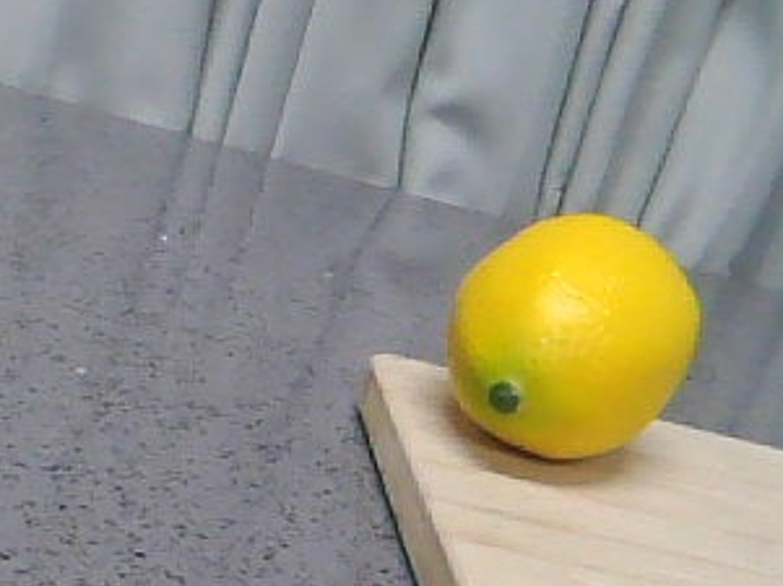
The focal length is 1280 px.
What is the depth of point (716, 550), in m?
0.345
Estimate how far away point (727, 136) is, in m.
0.722
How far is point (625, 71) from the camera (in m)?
0.693
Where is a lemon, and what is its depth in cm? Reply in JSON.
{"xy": [576, 321], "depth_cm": 33.7}
